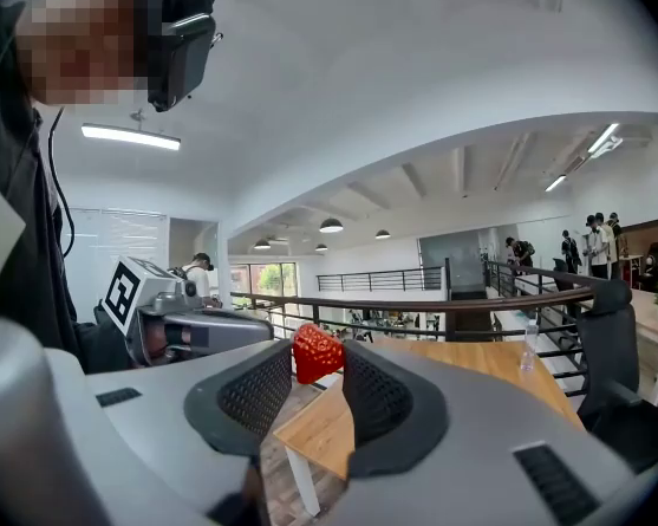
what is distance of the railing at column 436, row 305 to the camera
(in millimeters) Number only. 1069
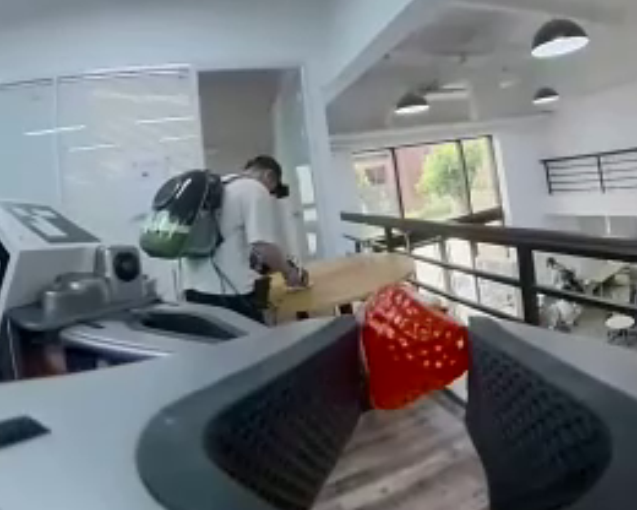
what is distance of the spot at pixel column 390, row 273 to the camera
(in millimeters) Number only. 1993
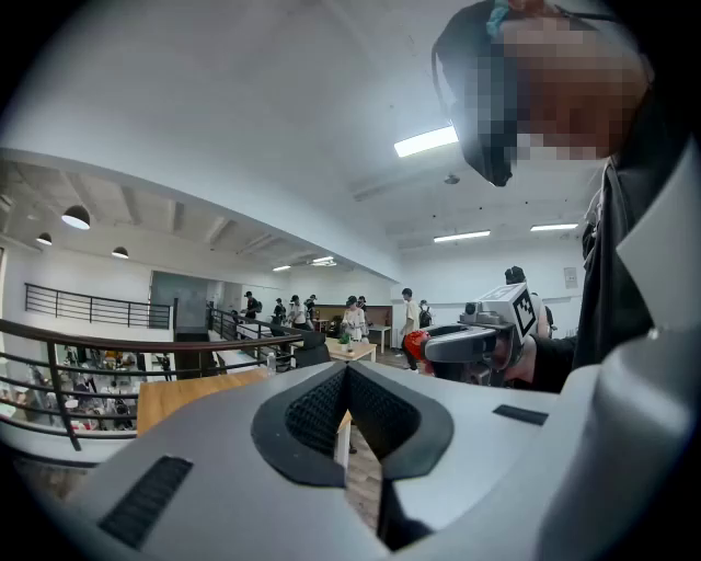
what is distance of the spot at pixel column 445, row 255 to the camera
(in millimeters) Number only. 3714
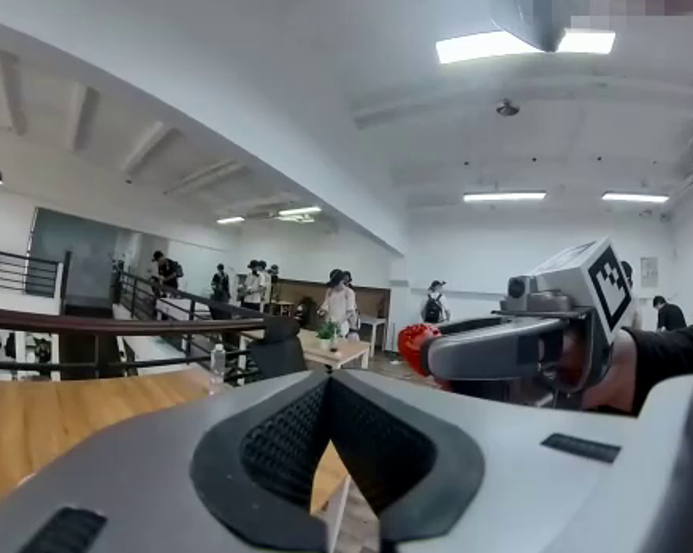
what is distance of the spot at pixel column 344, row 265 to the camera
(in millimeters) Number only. 4614
